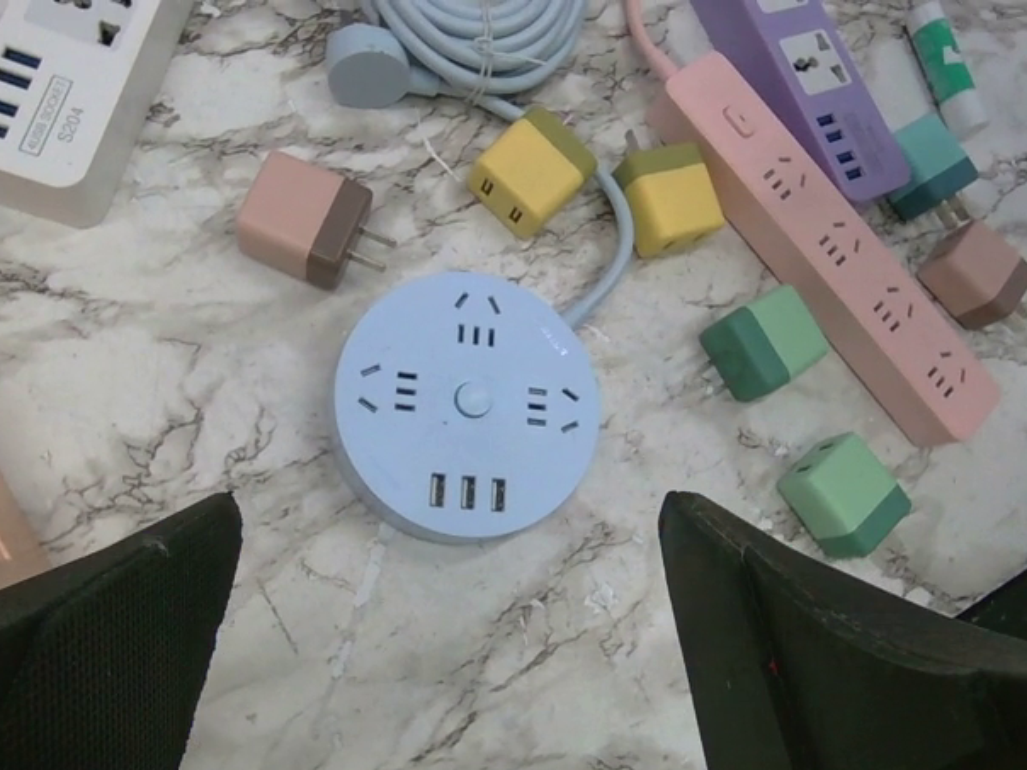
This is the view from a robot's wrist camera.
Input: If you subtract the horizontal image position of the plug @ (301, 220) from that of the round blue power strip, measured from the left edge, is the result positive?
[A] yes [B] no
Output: [A]
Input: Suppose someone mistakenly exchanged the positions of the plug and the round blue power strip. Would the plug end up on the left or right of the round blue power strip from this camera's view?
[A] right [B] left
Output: [A]
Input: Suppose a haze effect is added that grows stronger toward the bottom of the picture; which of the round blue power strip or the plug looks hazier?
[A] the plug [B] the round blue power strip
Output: [B]
